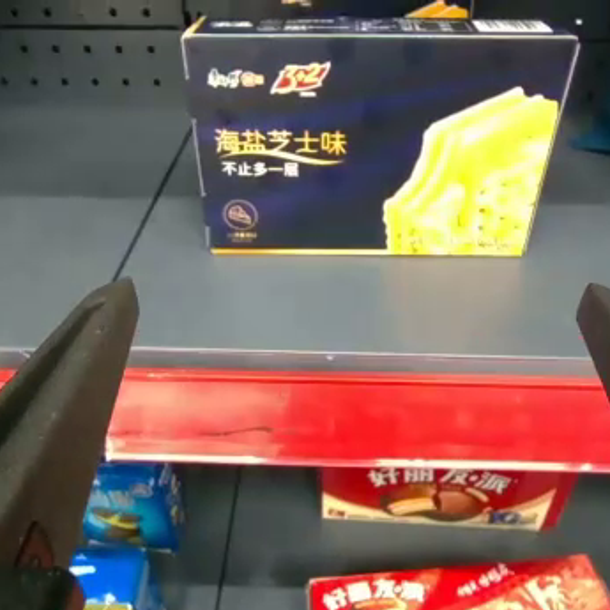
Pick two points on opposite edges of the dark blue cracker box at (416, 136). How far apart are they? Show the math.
True size ≈ 16.6 cm
Edge pixels: (194, 134), (555, 138)
Size in pixels = √((555 − 194)² + (138 − 134)²) = 361 px
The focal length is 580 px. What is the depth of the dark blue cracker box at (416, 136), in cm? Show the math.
Depth = focal length × true size ÷ size in pixels = 580 × 16.6 ÷ 361 = 26.7 cm
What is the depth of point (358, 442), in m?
0.253
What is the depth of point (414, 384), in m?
0.241
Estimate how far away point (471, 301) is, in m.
0.273
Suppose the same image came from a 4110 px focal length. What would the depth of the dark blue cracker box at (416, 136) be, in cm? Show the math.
Depth = focal length × true size ÷ size in pixels = 4110 × 16.6 ÷ 361 = 189.0 cm
